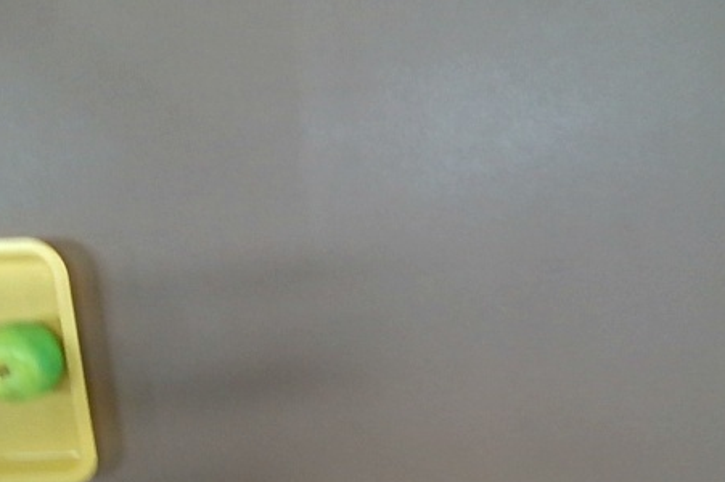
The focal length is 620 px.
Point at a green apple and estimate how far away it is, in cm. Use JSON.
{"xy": [16, 363], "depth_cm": 59.1}
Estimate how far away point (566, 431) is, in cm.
68.3
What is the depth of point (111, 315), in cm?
65.1
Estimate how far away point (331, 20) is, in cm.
58.3
